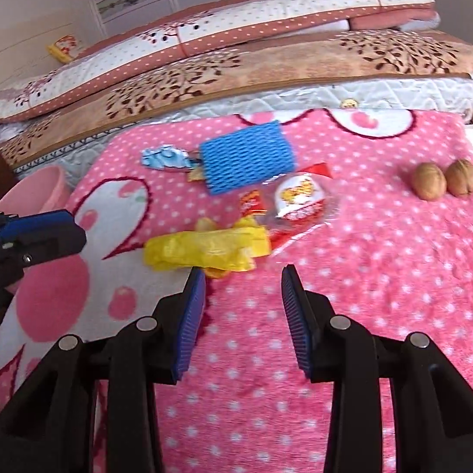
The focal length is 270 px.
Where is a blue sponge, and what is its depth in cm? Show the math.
Pixel: (258, 153)
Edge pixels: (203, 170), (289, 143)
Size in pixels = √((289 − 203)² + (170 − 143)²) = 90 px
Real size ≈ 9.0 cm
Distance from the camera = focal length × real size / size in pixels = 270 × 9.0 / 90 = 27.0 cm
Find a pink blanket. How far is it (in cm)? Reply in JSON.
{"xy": [400, 263], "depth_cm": 17.4}
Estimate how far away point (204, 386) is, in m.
0.141
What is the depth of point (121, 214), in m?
0.280
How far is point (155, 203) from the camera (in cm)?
28.2
